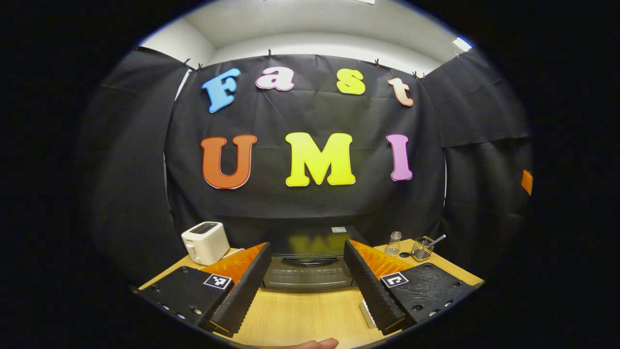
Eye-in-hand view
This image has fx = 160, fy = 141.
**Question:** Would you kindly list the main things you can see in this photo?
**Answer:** There are colourful letters on a black curtain, a white appliance, a dark appliance, a small clear container and a wooden table, with black and orange gripper jaws in front.

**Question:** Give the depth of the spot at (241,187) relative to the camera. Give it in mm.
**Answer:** 677mm

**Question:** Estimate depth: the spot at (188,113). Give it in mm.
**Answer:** 625mm

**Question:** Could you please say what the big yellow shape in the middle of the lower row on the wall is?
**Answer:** A letter M

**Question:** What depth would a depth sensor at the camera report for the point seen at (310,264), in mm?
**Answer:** 303mm

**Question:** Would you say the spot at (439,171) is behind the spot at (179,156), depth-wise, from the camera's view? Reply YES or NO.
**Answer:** YES

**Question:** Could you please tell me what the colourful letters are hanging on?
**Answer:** A black curtain

